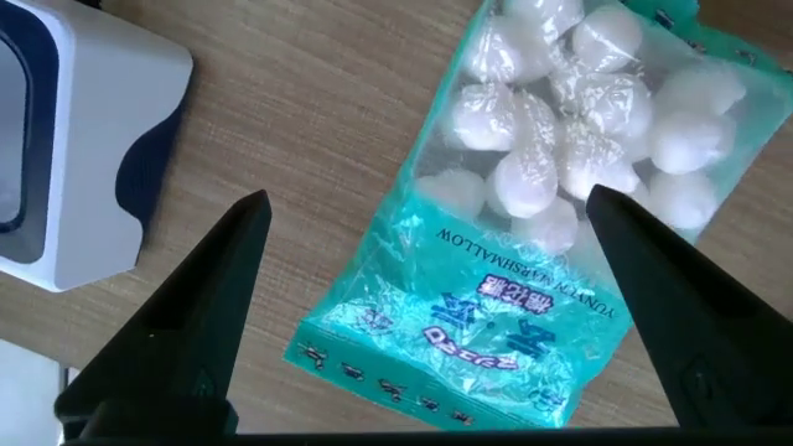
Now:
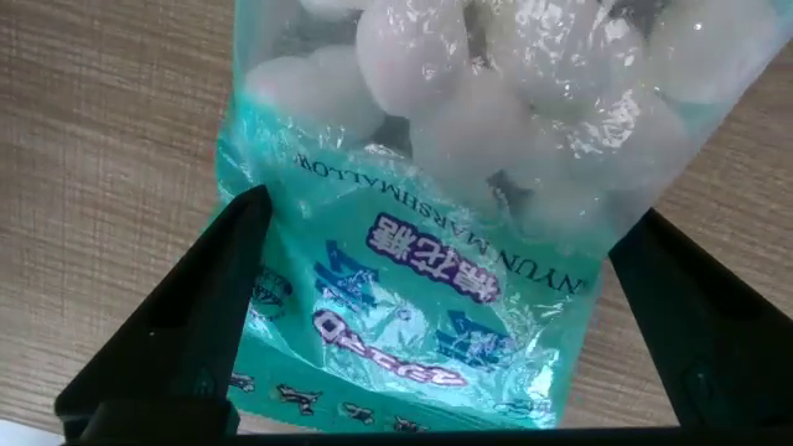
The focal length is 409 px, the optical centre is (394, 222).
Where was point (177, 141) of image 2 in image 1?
[335, 216]
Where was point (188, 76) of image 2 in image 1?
[352, 178]
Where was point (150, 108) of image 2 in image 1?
[322, 194]
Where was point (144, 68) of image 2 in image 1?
[324, 171]
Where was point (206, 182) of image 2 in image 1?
[348, 244]
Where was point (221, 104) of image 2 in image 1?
[369, 197]
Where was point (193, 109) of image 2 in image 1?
[350, 198]
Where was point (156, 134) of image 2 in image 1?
[322, 210]
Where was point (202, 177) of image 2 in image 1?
[346, 240]
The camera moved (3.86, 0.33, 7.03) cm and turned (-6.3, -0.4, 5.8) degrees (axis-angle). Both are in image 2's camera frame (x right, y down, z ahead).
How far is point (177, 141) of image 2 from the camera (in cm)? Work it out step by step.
In image 1: (335, 216)
Lens distortion: small
Without the rotation = (335, 216) rotated by (6.3, 0.4, -5.8) degrees = (335, 177)
Shift in x = 335 - 177 = 158 px
Pixels from centre = 335 - 394 = -59 px
Depth = (focal length × move right - pixels from centre × move ahead) / shift = (409 × 3.86 - (-59) × 7.03) / 158 = (1578.74 - (-414.77)) / 158 = 1993.51 / 158 = 12.6 cm
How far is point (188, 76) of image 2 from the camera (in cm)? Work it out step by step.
In image 1: (352, 178)
Lens distortion: small
Without the rotation = (352, 178) rotated by (6.3, 0.4, -5.8) degrees = (348, 136)
Shift in x = 348 - 188 = 160 px
Pixels from centre = 348 - 394 = -46 px
Depth = (focal length × move right - pixels from centre × move ahead) / shift = (409 × 3.86 - (-46) × 7.03) / 160 = (1578.74 - (-323.38)) / 160 = 1902.12 / 160 = 11.9 cm
